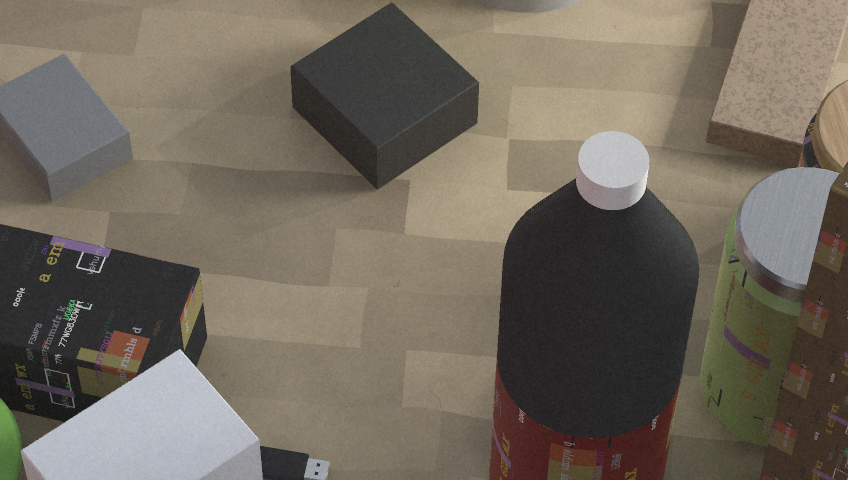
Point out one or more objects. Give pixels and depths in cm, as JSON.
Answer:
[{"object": "box", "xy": [384, 95], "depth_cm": 140.4}, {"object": "bottle", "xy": [593, 326], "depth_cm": 107.3}]

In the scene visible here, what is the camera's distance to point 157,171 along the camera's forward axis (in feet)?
4.661

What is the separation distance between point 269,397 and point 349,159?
0.537 ft

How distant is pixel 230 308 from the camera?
53.80 inches

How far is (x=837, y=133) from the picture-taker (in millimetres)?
1304

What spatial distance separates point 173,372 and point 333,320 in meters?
0.151

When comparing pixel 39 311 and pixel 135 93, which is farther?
pixel 135 93

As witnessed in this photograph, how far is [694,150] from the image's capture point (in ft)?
4.702

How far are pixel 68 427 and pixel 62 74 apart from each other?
0.937ft

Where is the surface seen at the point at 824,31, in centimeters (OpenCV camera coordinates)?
(23.7, -12.3, 145.8)

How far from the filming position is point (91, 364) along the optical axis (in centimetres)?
126.5

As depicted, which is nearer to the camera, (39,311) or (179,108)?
(39,311)

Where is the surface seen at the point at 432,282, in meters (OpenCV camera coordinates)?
(0.005, 0.024, 1.378)

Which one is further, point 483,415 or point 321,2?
point 321,2

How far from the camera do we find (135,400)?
122.4 cm

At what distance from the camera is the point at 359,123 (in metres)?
1.392

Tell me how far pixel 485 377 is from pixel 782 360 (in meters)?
0.178

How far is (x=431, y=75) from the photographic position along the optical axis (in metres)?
1.412
